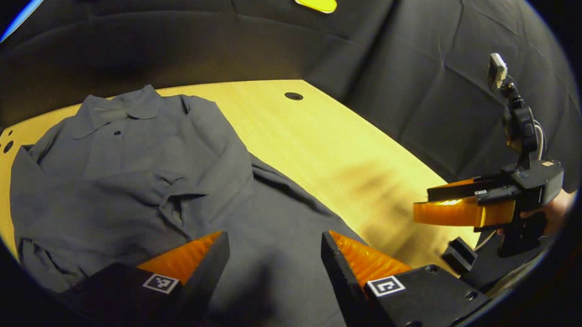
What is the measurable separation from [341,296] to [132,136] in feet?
1.181

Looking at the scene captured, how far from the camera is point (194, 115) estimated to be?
32.6cm

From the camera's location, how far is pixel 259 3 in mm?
327

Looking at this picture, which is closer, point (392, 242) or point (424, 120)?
point (392, 242)

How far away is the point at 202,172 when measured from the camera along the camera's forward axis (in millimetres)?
258

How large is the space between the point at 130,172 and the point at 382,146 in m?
0.479

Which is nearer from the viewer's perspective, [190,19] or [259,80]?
[190,19]

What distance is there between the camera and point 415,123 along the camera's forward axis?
641mm

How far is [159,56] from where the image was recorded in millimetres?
315

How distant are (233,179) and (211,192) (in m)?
0.034

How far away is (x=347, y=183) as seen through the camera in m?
0.314

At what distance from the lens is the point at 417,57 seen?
46.7 centimetres

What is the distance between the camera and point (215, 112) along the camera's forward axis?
33.8 centimetres

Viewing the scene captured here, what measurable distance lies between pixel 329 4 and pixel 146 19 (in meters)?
0.477

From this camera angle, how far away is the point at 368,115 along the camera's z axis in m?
0.638

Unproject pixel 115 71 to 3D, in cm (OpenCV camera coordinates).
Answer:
(-38.1, -21.8, 27.3)

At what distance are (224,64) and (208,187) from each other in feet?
1.296

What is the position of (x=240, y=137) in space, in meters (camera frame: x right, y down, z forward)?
(-0.087, -0.050, 0.340)

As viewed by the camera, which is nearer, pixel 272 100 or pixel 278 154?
pixel 278 154

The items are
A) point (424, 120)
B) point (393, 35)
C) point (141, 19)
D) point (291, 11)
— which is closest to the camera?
point (141, 19)

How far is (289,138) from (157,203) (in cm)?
25.7

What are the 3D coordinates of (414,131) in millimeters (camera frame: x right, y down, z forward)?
(465, -125, 655)

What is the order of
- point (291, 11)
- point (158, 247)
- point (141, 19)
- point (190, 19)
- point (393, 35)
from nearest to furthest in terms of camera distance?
point (158, 247)
point (141, 19)
point (190, 19)
point (291, 11)
point (393, 35)
